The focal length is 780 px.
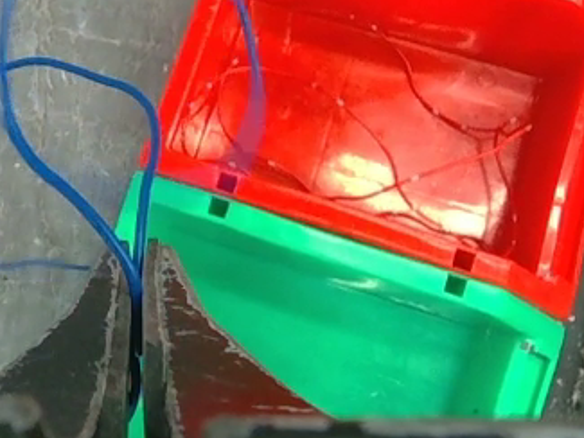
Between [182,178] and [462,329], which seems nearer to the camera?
[182,178]

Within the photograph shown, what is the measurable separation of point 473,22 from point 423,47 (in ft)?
0.12

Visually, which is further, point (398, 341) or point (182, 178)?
point (398, 341)

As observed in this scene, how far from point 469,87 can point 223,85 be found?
0.379 ft

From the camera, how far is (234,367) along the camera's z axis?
0.09 meters

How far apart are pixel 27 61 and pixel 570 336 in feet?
0.94

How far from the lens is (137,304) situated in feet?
0.37

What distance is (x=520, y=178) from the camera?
0.37m

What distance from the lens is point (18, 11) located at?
37.7 centimetres

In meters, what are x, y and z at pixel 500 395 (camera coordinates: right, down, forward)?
(0.078, 0.068, 0.324)

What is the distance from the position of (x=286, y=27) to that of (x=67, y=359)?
1.012ft

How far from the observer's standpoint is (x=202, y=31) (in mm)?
300

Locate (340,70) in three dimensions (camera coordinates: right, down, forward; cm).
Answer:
(2.2, -7.2, 37.9)

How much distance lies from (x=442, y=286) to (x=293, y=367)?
0.314 feet

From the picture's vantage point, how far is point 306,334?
36.1cm

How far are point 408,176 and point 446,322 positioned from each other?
0.221 feet

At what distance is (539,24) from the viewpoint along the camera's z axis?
0.33 meters

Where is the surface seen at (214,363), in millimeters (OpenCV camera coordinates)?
(-9, 17, 91)

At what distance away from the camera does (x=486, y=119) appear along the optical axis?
38.0 cm

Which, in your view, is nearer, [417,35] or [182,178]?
[182,178]

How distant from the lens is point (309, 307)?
1.191 ft
